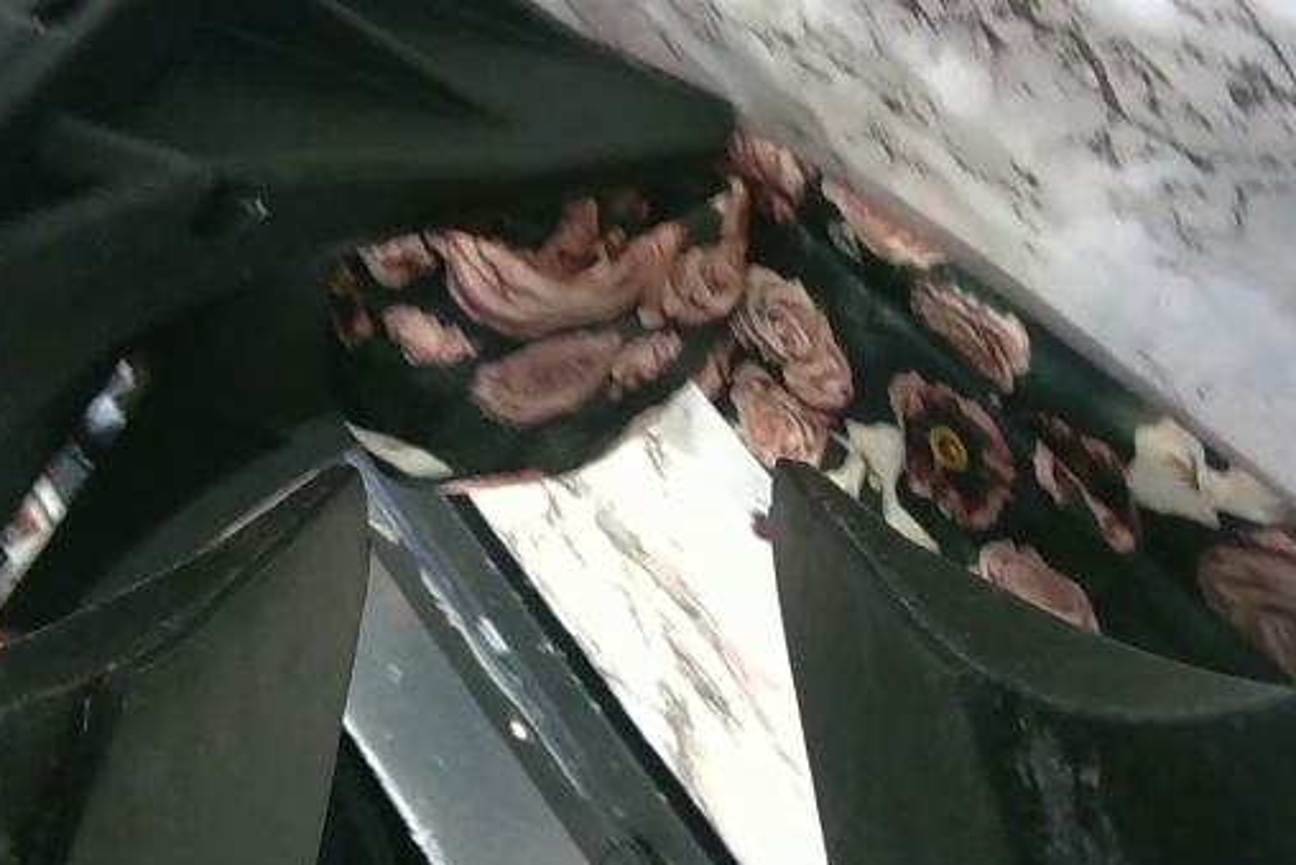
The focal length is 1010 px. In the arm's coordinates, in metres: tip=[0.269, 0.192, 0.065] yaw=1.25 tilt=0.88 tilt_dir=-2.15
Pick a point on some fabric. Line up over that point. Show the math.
Fabric: at (508, 345)
Spot straight below the gripper: (776, 355)
Gap right in the picture: about -0.015 m
Gap up in the picture: about 0.016 m
Picture right, in the arm's axes = (cos(yaw), sin(yaw)) = (cos(1.25), sin(1.25)) = (0.315, 0.949)
Picture up, in the arm's axes = (-sin(yaw), cos(yaw)) = (-0.949, 0.315)
Move = gap right * picture right + gap up * picture up = -0.015 * (0.315, 0.949) + 0.016 * (-0.949, 0.315) = (-0.020, -0.009) m
Target = tip + move = (0.269, 0.192) + (-0.020, -0.009) = (0.249, 0.183) m
Distance to move = sqrt((-0.020)^2 + (-0.009)^2) = 0.022 m
Already lined up (within 0.02 m)? 0.022 >= 0.02, so no
